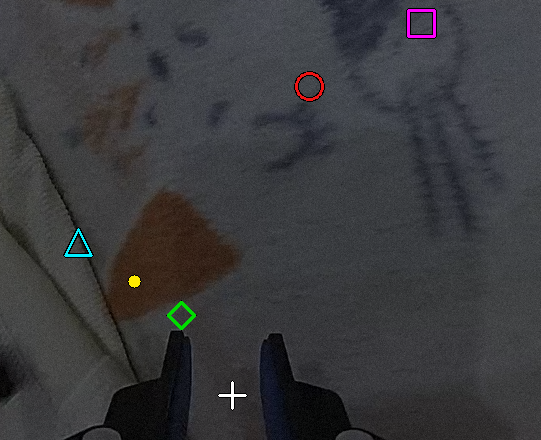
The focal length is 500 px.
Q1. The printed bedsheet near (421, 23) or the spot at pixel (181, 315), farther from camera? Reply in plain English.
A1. In this photo, of the printed bedsheet near (421, 23) and the spot at pixel (181, 315), the more distant one is the spot at pixel (181, 315).

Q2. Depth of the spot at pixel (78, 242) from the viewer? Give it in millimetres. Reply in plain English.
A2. The spot at pixel (78, 242) lies at roughly 153 mm from the camera.

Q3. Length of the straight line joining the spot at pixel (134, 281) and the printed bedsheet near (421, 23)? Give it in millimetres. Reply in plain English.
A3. The distance separating the spot at pixel (134, 281) and the printed bedsheet near (421, 23) is roughly 106 mm.

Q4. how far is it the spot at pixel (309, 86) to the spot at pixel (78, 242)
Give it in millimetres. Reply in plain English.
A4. Going straight from the spot at pixel (309, 86) to the spot at pixel (78, 242) covers 89 mm.

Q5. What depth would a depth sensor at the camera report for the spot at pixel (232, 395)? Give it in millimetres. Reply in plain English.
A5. Looking through the camera, the spot at pixel (232, 395) is about 133 mm away.

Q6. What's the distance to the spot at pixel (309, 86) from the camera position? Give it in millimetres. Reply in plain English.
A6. As far as I can tell, the spot at pixel (309, 86) is 117 mm from the camera.

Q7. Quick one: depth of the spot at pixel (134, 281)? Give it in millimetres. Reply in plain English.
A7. The distance from the camera to the spot at pixel (134, 281) is 143 mm.

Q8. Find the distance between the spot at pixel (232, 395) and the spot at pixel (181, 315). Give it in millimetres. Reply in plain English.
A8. The actual distance between the spot at pixel (232, 395) and the spot at pixel (181, 315) is close to 27 mm.

